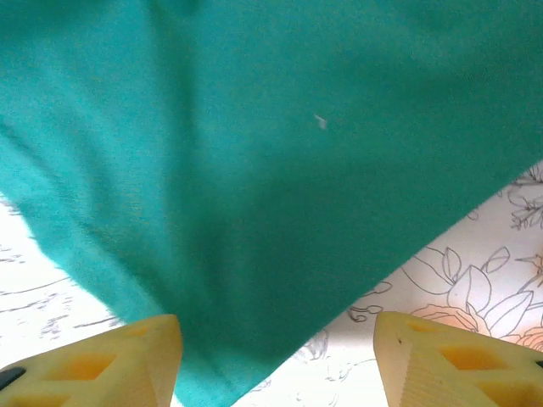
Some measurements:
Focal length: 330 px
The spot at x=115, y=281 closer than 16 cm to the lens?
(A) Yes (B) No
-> A
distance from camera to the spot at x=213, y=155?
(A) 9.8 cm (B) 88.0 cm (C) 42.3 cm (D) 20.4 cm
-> A
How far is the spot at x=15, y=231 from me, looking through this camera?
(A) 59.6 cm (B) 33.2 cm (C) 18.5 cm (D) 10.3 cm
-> D
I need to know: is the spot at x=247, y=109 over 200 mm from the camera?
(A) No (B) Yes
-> A
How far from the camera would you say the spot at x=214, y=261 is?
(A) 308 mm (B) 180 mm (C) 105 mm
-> C
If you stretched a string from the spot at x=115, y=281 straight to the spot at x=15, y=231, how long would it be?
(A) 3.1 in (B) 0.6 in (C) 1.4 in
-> C
